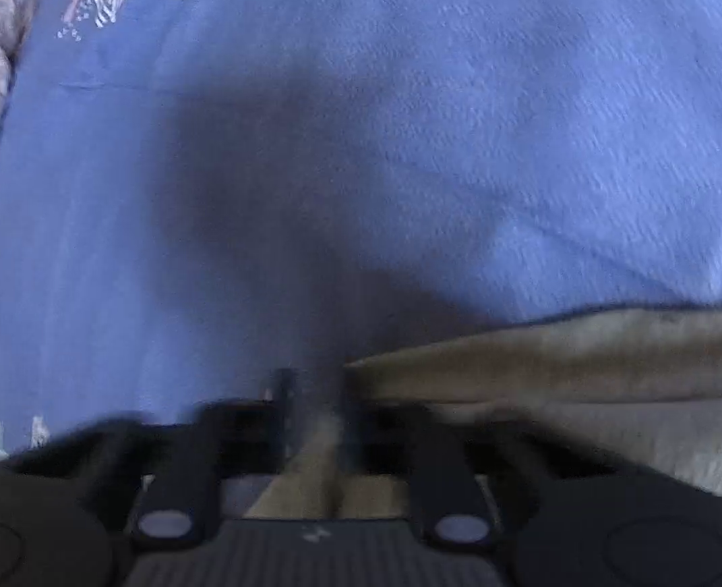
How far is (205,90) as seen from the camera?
198 millimetres

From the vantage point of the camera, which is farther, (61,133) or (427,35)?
(61,133)

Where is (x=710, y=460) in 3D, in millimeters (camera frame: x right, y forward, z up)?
(70, 79, -34)

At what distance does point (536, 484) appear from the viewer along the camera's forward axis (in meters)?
0.067

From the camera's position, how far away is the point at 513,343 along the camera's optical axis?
4.59 inches

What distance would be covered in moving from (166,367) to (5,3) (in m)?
0.487

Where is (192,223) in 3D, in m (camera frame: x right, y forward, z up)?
(-0.069, 0.200, 0.029)

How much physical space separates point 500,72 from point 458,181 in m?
0.031

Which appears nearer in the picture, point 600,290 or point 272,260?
point 600,290

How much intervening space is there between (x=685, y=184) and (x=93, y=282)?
277 millimetres

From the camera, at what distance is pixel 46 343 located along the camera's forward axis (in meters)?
0.303

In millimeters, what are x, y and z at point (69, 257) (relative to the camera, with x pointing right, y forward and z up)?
(-183, 281, 21)

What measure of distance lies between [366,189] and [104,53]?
0.786 ft

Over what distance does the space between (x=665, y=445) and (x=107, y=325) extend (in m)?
0.253

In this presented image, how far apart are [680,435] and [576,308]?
3.9cm

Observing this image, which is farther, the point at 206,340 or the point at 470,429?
the point at 206,340

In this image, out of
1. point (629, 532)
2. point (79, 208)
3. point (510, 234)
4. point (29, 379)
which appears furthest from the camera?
point (29, 379)

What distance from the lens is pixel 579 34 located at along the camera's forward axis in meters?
0.106

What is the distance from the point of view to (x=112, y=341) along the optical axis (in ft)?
0.791

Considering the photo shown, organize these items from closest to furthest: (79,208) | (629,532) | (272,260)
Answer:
(629,532)
(272,260)
(79,208)

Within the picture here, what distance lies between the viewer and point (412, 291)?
137 mm

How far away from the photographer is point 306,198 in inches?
6.36

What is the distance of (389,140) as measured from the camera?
0.466 feet
